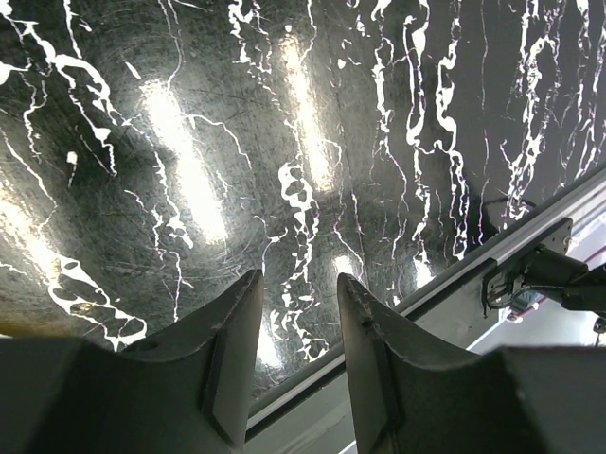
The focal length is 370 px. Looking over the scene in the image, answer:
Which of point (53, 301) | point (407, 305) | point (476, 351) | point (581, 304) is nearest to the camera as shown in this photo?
point (53, 301)

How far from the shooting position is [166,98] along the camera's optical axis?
0.716 feet

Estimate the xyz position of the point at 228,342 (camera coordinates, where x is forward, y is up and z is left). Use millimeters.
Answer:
(84, -26, 17)

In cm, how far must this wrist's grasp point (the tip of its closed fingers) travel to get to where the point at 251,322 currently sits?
3.6

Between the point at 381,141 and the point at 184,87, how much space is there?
16.7cm

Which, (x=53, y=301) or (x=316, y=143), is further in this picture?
(x=316, y=143)

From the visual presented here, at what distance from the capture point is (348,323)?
0.377 ft

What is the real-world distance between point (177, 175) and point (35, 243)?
88 millimetres

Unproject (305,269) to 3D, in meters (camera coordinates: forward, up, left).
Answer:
(0.321, -0.033, -0.001)

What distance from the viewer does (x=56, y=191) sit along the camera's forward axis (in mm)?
205

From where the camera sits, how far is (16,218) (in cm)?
20.0

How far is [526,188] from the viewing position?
18.47 inches

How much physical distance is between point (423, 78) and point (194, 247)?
0.776 feet

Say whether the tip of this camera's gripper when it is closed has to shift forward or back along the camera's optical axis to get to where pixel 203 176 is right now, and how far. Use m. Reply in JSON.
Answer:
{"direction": "forward", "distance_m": 0.097}

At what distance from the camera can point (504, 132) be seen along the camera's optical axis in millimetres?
403

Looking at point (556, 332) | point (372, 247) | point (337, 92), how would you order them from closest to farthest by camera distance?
point (337, 92)
point (372, 247)
point (556, 332)

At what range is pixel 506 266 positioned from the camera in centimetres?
48.9

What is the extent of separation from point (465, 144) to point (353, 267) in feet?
0.563

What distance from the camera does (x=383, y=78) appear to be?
0.965 ft

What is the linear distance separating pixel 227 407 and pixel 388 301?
0.333 m

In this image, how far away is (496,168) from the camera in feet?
1.375

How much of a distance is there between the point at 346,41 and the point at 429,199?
0.590 feet

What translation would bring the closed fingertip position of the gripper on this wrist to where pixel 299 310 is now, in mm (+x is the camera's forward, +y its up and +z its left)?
(185, -53, 2)

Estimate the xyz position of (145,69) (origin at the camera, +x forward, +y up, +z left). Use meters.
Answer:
(0.207, 0.091, 0.090)

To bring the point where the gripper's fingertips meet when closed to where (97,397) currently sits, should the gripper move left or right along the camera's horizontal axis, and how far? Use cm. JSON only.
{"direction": "left", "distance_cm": 2.0}

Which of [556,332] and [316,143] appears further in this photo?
[556,332]

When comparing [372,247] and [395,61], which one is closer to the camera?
[395,61]
